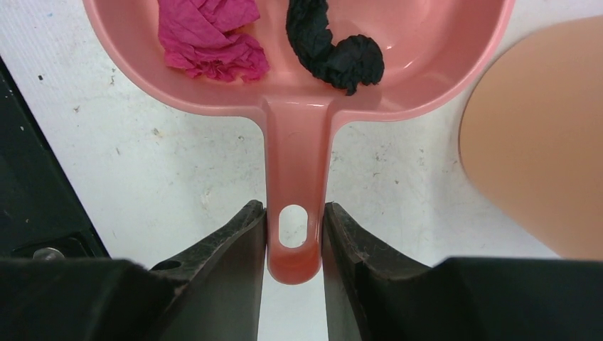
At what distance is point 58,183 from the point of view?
0.995 ft

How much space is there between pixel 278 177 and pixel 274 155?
10 mm

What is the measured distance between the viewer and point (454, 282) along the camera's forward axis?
33 mm

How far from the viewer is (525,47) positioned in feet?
0.922

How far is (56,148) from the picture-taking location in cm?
29.0

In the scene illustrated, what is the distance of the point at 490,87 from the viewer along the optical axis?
296 mm

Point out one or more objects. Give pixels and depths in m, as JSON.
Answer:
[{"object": "magenta wad", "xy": [210, 35], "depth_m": 0.112}, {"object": "dark wad", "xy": [331, 46], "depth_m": 0.120}, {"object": "handle", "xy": [296, 170], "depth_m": 0.125}]

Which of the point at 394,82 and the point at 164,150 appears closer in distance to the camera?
the point at 394,82

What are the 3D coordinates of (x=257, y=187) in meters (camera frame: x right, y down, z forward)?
(-0.046, 0.019, 0.337)

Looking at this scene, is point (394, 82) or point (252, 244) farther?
point (394, 82)

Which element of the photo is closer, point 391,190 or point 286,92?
point 286,92

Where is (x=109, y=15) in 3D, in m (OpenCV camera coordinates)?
(-0.063, -0.051, 0.102)

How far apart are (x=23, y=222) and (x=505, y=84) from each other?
19.22 inches

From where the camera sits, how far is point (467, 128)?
0.323 metres

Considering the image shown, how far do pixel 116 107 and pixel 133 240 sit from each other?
147 mm

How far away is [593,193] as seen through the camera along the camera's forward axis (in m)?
0.192

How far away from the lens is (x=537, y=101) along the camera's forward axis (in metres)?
0.239

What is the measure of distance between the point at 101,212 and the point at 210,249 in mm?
300
